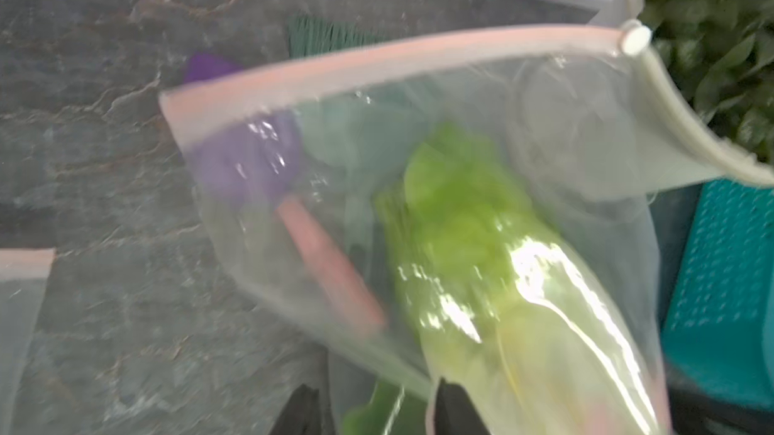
* **sideways move to the white slider at (x=633, y=38) (millimeters; positive means right):** +146
* **jaw tips to the white slider at (x=633, y=38) forward along the gripper's axis (millimeters):** 179
